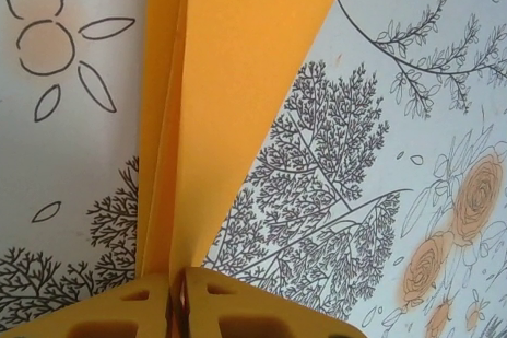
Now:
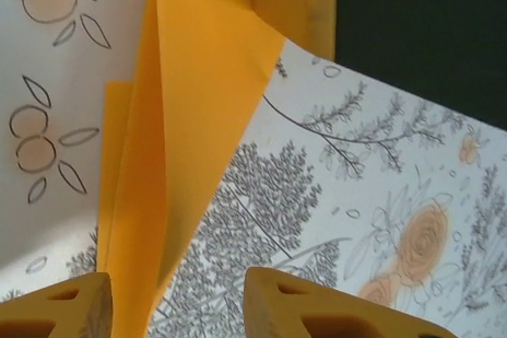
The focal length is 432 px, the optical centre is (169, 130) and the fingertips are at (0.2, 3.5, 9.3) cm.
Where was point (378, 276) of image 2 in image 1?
[433, 234]
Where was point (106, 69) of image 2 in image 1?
out of view
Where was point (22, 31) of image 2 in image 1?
out of view
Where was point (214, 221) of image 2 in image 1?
[272, 160]
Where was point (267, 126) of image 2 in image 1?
[338, 40]
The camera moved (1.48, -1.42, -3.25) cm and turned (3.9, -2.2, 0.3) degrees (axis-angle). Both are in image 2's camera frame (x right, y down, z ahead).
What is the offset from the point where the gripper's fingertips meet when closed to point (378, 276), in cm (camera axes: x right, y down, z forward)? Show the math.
Same point in image 1: (433, 234)
Lens distortion: small
Without the rotation = (433, 234) rotated by (-3.9, 2.2, -0.3) degrees = (462, 267)
Disparity in x = 462 - 378 = 84 px
Pixels from centre = 462 - 169 = 293 px
Depth = (focal length * move right - pixels from centre * move ahead) / disparity = (432 * 1.48 - 293 * (-3.25)) / 84 = (639.36 - (-952.25)) / 84 = 1591.61 / 84 = 18.9 cm
Right of the camera: about 9.3 cm
Down from the camera: about 6.5 cm
Offset = (right, down, depth) - fingertips = (9.3, 6.5, 18.9) - (0.2, 3.5, 9.3) = (9.1, 3.0, 9.6) cm
Would the fingertips close on that exact spot? no
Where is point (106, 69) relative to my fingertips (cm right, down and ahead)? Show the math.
Same point in image 1: out of view, so can't triangulate
Depth by eye: about 10.9 cm
Right of the camera = (x - centre x) * depth / focal length = (106 - 169) * 10.9 / 432 = -1.6 cm
Down from the camera = (y - centre y) * depth / focal length = (69 - 130) * 10.9 / 432 = -1.5 cm
Offset = (right, down, depth) - fingertips = (-1.6, -1.5, 10.9) - (0.2, 3.5, 9.3) = (-1.8, -5.0, 1.6) cm
Would the fingertips close on that exact spot? no
